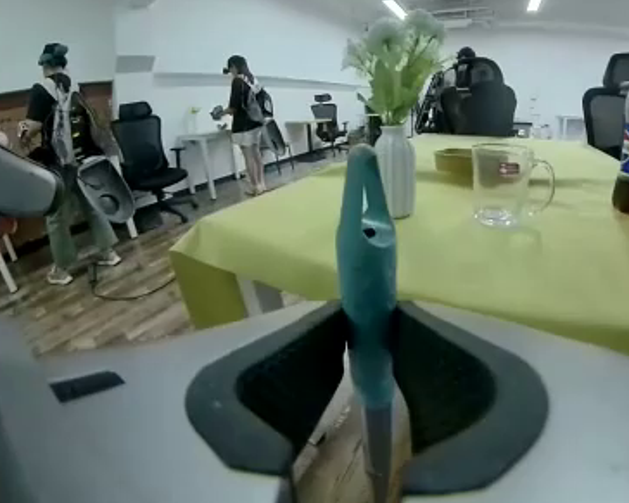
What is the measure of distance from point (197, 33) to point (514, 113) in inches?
137.27

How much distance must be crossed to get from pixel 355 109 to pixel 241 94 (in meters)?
3.741

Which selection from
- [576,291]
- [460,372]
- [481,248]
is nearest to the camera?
[460,372]

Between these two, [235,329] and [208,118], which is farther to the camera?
[208,118]

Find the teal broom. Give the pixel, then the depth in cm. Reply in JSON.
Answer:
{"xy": [365, 296], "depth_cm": 9.9}

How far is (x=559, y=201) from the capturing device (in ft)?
0.993

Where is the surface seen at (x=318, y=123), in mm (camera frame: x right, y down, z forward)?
(16, -2245, 4270)

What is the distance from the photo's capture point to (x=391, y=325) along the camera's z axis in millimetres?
104

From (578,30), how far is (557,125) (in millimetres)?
2049

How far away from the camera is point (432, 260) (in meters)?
0.253

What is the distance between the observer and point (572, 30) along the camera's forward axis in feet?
7.071

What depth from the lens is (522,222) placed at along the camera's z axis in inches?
10.87

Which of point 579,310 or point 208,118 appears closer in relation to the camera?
point 579,310

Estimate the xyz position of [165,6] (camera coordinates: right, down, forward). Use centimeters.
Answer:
(-187.5, -252.2, 197.6)

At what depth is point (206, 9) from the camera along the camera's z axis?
2.309 m

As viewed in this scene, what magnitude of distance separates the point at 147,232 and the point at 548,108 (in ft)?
21.462

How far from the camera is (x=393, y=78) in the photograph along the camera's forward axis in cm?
27.2

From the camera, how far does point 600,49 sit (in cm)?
198.5
